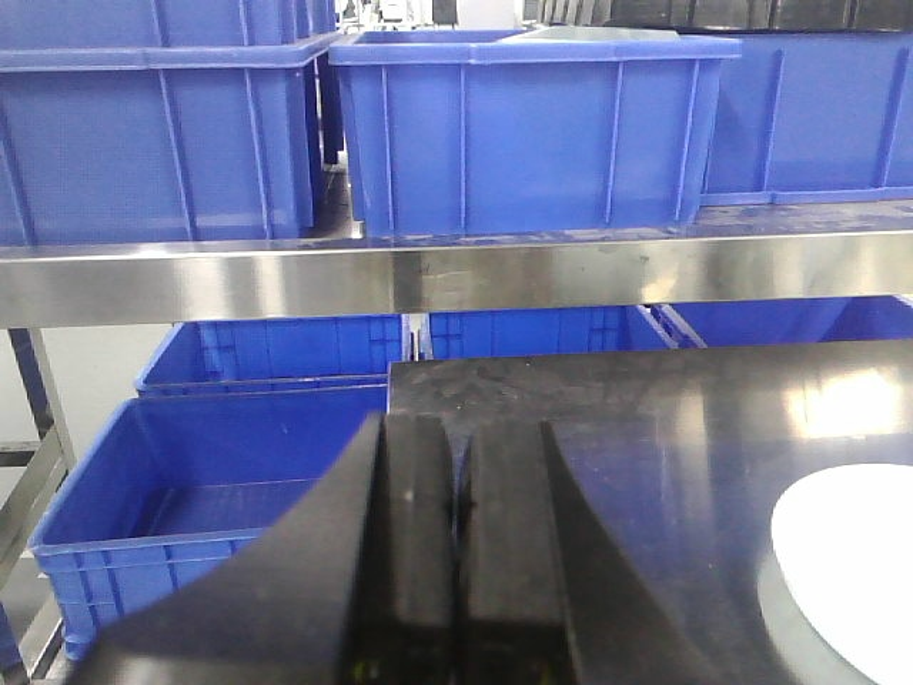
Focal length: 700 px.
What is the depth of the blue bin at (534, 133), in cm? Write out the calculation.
Real size ≈ 31.9 cm
Endpoints: (345, 133), (709, 133)
Apparent size = 709 − 345 = 364 px
Depth = focal length × real size / apparent size = 700 × 31.9 / 364 = 61.3 cm
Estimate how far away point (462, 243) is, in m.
0.617
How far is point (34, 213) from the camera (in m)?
0.610
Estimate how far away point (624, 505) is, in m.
0.444
